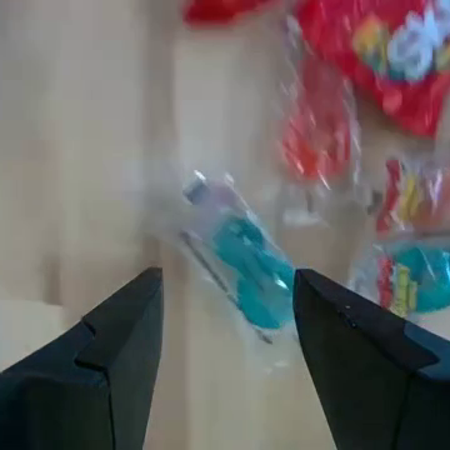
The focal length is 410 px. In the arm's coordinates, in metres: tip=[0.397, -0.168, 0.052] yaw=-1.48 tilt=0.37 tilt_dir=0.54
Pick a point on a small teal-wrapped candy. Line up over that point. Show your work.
Small teal-wrapped candy: at (249, 278)
Where the gripper would land: (248, 269)
Error right in the image: about 0.000 m
Error up in the image: about -0.003 m
Image right, in the arm's axes = (cos(yaw), sin(yaw)) = (cos(-1.48), sin(-1.48)) = (0.091, -0.996)
Image up, in the arm's axes = (-sin(yaw), cos(yaw)) = (0.996, 0.091)
Move = error right * image right + error up * image up = 0.000 * (0.091, -0.996) + (-0.003) * (0.996, 0.091) = (-0.003, 0.000) m
Goal = tip + move = (0.397, -0.168) + (-0.003, 0.000) = (0.394, -0.168) m
Length of the move = sqrt((-0.003)^2 + 0.000^2) = 0.003 m
Lined up already (within 0.02 m)? 0.003 < 0.02, so yes
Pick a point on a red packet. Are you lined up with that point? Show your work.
Red packet: at (400, 45)
Where the gripper would land: (248, 269)
Error right in the image: about 0.049 m
Error up in the image: about 0.076 m
Image right, in the arm's axes = (cos(yaw), sin(yaw)) = (cos(-1.48), sin(-1.48)) = (0.091, -0.996)
Image up, in the arm's axes = (-sin(yaw), cos(yaw)) = (0.996, 0.091)
Move = error right * image right + error up * image up = 0.049 * (0.091, -0.996) + 0.076 * (0.996, 0.091) = (0.080, -0.042) m
Goal = tip + move = (0.397, -0.168) + (0.080, -0.042) = (0.477, -0.210) m
Length of the move = sqrt(0.080^2 + (-0.042)^2) = 0.090 m
Lined up (within 0.02 m)? 0.090 >= 0.02, so no
